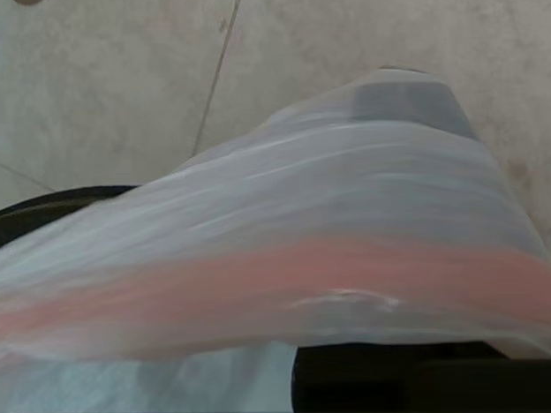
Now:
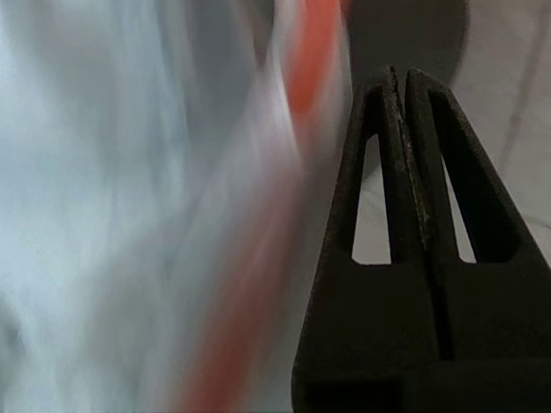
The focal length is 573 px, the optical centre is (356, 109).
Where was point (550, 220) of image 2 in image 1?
out of view
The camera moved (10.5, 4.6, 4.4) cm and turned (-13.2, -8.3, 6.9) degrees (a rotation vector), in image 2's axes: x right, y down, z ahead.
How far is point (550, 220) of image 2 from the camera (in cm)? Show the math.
Match in image 1: out of view, so can't triangulate
Estimated depth ~ 33.8 cm
